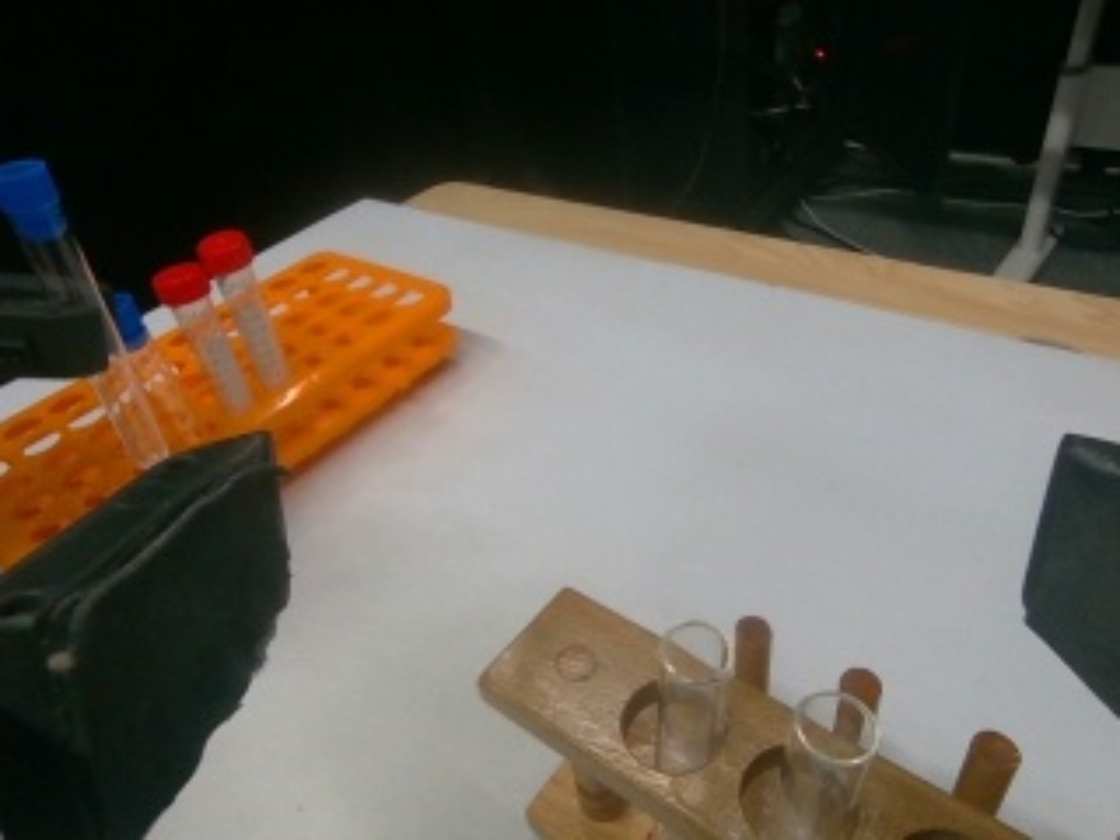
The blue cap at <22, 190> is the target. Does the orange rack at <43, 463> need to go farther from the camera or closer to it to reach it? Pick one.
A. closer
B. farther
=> A
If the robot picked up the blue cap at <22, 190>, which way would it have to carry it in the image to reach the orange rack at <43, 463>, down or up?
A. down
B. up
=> A
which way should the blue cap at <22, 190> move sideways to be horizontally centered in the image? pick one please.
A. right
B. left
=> A
